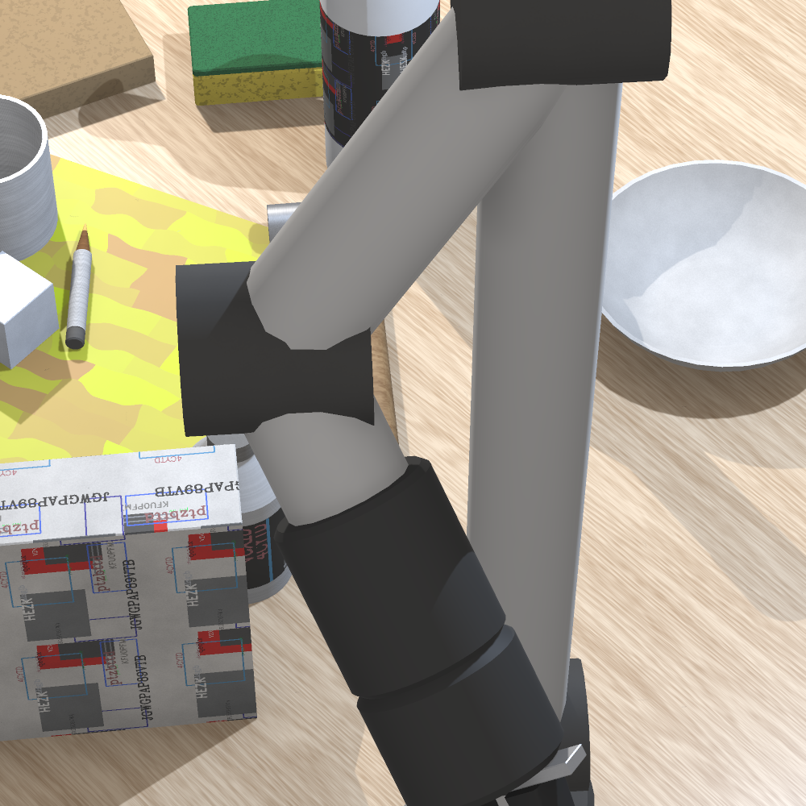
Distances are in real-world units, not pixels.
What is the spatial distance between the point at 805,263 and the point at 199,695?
0.506 m

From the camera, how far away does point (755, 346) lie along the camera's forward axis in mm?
2142

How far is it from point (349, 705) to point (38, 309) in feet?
1.124

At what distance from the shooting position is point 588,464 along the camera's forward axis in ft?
6.854

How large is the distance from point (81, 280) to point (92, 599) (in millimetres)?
359

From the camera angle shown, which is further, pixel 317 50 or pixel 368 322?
pixel 317 50

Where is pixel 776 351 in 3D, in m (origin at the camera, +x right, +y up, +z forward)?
(0.234, 0.032, 2.126)

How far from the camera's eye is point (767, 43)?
7.605ft

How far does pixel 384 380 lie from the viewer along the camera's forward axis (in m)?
2.102

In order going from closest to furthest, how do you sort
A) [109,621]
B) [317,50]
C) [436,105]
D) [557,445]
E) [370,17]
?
[436,105] < [557,445] < [109,621] < [370,17] < [317,50]

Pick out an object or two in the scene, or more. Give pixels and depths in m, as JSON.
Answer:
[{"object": "cube", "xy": [23, 310], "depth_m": 2.117}, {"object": "bowl", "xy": [709, 264], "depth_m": 2.186}]

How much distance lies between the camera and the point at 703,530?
2.056m

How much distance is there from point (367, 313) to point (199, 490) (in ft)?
1.612

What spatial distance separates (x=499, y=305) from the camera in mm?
1441

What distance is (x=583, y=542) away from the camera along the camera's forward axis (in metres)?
2.051

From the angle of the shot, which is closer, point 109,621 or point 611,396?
point 109,621

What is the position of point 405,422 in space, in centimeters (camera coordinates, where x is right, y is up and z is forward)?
(0.1, -1.2, 211.1)

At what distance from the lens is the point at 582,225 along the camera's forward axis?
138.5 centimetres
